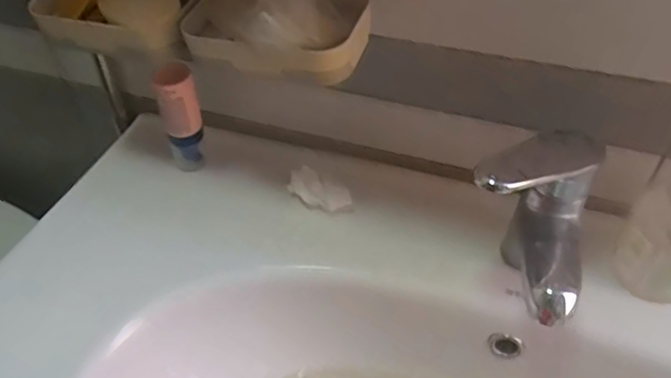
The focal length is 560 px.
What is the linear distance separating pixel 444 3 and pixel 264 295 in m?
0.282

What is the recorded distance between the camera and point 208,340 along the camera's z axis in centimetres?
47.2

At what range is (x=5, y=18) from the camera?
64.8cm

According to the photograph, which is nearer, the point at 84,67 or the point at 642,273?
the point at 642,273

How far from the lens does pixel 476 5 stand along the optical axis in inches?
16.55

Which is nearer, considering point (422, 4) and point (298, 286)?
point (422, 4)

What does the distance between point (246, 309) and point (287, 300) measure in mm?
37

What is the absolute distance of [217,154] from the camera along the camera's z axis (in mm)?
553

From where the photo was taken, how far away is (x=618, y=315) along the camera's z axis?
480mm

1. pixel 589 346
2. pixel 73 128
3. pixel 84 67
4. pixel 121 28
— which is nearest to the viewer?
pixel 121 28

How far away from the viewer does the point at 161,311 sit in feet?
1.500

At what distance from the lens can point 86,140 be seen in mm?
774

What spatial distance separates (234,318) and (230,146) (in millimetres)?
171

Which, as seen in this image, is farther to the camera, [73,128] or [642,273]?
[73,128]

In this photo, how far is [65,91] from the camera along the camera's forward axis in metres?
0.698

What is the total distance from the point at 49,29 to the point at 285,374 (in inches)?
13.55

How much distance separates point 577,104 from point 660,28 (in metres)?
0.083

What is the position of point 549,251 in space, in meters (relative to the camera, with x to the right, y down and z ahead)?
(0.146, 0.042, 0.379)

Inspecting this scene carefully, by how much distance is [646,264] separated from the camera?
16.69 inches

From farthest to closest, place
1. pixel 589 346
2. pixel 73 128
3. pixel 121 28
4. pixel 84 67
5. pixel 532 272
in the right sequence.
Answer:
pixel 73 128, pixel 84 67, pixel 589 346, pixel 121 28, pixel 532 272

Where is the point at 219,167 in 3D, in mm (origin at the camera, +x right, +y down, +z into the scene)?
(-115, -21, 550)

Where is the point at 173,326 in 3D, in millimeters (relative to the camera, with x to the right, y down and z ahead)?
(-134, 114, 460)

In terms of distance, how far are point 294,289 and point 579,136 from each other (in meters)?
0.262
